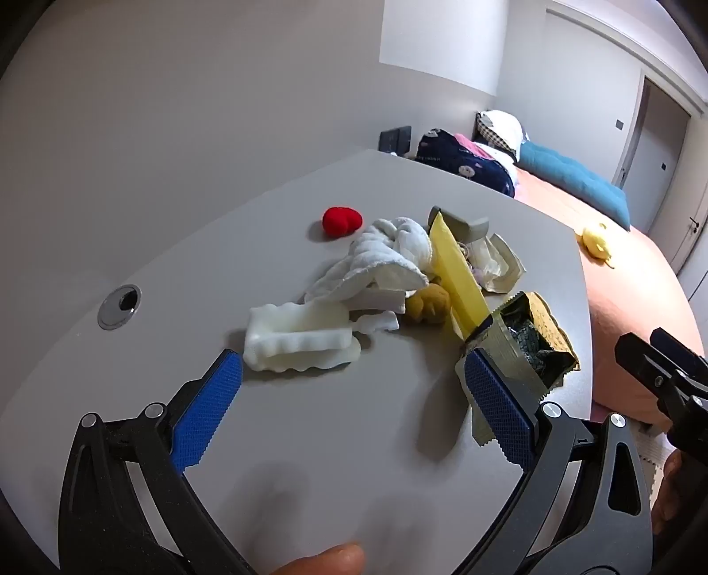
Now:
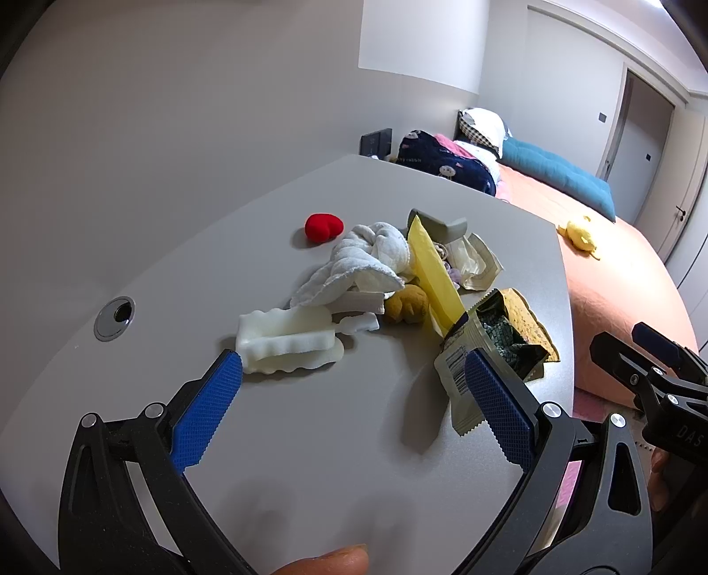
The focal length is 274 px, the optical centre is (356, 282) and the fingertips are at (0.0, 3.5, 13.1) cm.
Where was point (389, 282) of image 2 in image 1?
[411, 279]
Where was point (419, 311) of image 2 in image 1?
[441, 311]
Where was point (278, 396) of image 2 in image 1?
[289, 395]
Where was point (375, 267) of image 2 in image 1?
[400, 262]
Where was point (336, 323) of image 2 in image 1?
[353, 320]
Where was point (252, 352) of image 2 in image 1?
[262, 348]
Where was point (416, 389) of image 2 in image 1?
[434, 393]
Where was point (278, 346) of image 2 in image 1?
[291, 343]
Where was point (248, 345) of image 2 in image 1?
[258, 341]
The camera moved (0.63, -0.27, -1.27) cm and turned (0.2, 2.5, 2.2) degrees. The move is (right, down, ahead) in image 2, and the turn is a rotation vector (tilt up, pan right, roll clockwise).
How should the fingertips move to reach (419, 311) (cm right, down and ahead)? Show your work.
Same point in image 1: (441, 311)
Lens distortion: too large to triangulate
Estimated depth ~ 22.9 cm
Right of the camera ~ 5.4 cm
Down from the camera ~ 2.5 cm
Offset = (right, down, depth) - fingertips = (5.4, 2.5, 22.9) - (0.0, 3.5, 13.1) = (5.4, -1.0, 9.8) cm
Between the fingers? no
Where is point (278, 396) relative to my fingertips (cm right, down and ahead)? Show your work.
Same point in image 1: (289, 395)
Lens distortion: small
Corrected for the turn = (289, 395) rotated by (-0.2, -2.5, -2.2) degrees = (281, 400)
Disparity in y = 400 - 396 = 4 px, too small to triangulate
Estimated depth ~ 18.8 cm
Right of the camera ~ -5.9 cm
Down from the camera ~ 8.6 cm
Offset = (right, down, depth) - fingertips = (-5.9, 8.6, 18.8) - (0.0, 3.5, 13.1) = (-5.9, 5.1, 5.7) cm
Between the fingers? no
